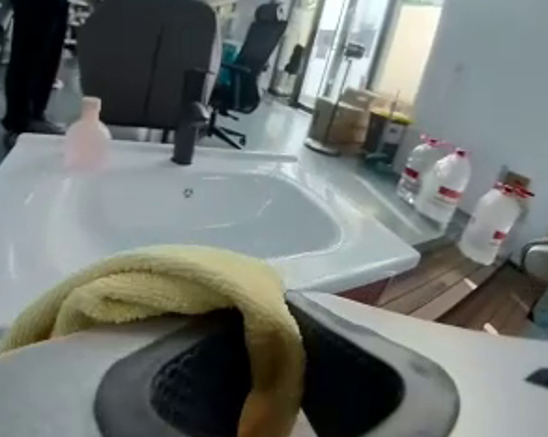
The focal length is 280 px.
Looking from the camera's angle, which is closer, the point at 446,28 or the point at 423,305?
the point at 423,305

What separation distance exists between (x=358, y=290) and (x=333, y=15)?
465.0 cm

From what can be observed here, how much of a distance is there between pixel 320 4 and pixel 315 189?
4.79 meters

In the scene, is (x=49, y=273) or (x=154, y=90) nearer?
(x=49, y=273)

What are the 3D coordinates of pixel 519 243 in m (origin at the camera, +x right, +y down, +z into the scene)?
(2.028, 0.305, 1.989)

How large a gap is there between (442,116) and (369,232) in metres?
2.64

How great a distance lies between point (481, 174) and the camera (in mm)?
2201

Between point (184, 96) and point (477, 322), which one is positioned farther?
point (477, 322)

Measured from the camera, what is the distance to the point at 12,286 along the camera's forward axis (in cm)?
19.5

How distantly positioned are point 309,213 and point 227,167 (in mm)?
190

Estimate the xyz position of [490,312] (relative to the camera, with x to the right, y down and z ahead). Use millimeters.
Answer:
(1239, 598, 1434)

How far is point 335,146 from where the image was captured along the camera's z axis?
2.89 metres

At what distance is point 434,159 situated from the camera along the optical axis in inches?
74.43

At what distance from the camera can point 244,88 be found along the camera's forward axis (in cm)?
168.7

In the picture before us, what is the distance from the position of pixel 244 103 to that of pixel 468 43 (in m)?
2.25

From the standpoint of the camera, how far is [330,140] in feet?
9.61

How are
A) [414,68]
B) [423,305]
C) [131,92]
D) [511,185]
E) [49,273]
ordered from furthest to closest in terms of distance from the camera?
[414,68]
[511,185]
[423,305]
[131,92]
[49,273]

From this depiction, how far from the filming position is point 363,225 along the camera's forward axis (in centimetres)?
49.1

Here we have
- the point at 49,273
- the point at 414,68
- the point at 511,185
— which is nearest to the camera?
the point at 49,273

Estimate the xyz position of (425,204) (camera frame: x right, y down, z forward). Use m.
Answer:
(1.080, -0.069, 1.907)

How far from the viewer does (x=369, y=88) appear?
10.938ft

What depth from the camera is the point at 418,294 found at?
128.7 centimetres

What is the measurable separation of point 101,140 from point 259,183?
299mm
